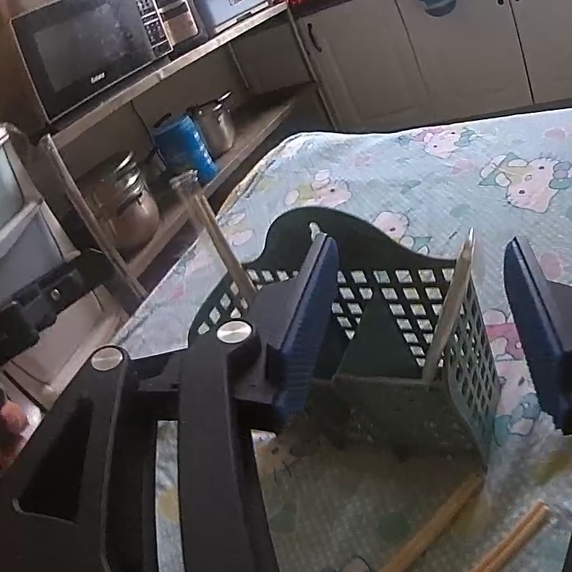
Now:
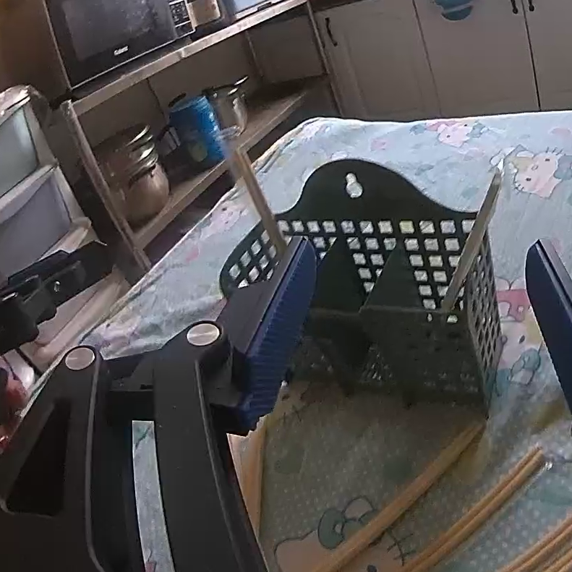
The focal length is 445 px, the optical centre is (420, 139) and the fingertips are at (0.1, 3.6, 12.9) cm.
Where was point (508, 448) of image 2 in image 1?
[509, 503]
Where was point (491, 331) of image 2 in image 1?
[485, 374]
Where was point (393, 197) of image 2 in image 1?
[363, 245]
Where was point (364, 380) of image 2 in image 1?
[353, 435]
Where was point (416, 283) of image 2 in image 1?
[399, 330]
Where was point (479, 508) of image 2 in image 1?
[480, 568]
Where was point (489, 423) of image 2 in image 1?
[488, 477]
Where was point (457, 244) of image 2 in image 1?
[439, 293]
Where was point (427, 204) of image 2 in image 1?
[402, 252]
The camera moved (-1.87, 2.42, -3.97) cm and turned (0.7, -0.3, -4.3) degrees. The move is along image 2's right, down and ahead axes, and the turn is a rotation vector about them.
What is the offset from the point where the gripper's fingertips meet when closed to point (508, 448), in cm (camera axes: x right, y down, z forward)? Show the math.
Match in image 1: (509, 503)
Lens distortion: too large to triangulate
Depth ≈ 22.7 cm
Right of the camera ≈ 5.5 cm
Down from the camera ≈ 19.5 cm
From the fingertips = (right, down, depth) − fingertips = (5.5, 19.5, 22.7) − (0.1, 3.6, 12.9) = (5.4, 15.9, 9.8) cm
Between the fingers? no
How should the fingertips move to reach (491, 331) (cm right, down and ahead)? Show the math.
Match in image 1: (485, 374)
Lens distortion: too large to triangulate
Depth ≈ 27.8 cm
Right of the camera ≈ 4.8 cm
Down from the camera ≈ 13.0 cm
From the fingertips = (right, down, depth) − fingertips = (4.8, 13.0, 27.8) − (0.1, 3.6, 12.9) = (4.7, 9.4, 14.9) cm
Between the fingers? no
